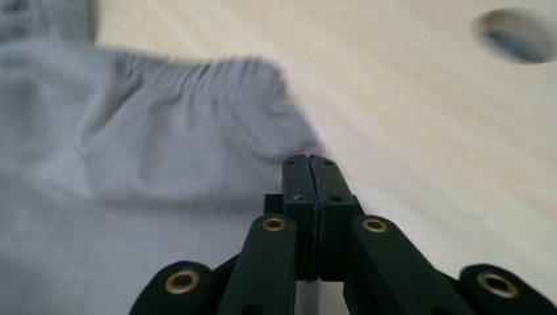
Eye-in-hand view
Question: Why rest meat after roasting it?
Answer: Resting lets the juices settle so the meat stays moist when cut.

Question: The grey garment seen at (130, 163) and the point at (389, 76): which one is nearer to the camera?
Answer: the grey garment seen at (130, 163)

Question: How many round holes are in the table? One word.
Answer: One

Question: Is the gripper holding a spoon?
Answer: No, it isn't.

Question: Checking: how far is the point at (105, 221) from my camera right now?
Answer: 0.130 m

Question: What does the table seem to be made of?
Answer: Light-coloured wood

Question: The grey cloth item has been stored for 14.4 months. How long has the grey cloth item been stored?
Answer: It has been stored for 14.4 months.

